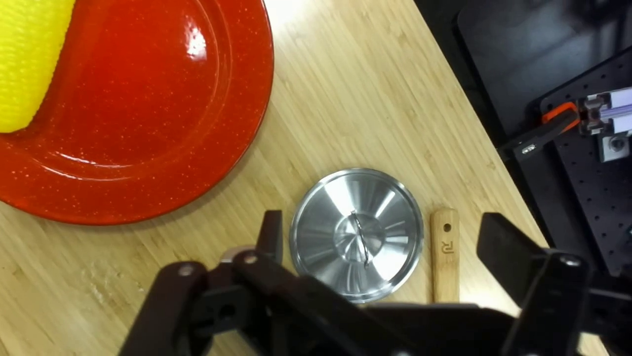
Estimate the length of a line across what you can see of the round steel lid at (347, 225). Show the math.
Physical span ≈ 12.0 cm
Edge pixels: (302, 201), (416, 264)
Span in the image = sqrt((416 - 302)^2 + (264 - 201)^2) = 130 px
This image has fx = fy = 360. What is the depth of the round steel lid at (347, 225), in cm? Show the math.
Depth = focal length * physical span / span in the image = 360 * 12.0 / 130 = 33.2 cm
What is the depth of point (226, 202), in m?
0.31
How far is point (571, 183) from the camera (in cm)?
44.2
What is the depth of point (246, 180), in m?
0.31
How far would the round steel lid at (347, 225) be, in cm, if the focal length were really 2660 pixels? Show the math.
Depth = focal length * physical span / span in the image = 2660 * 12.0 / 130 = 245.5 cm
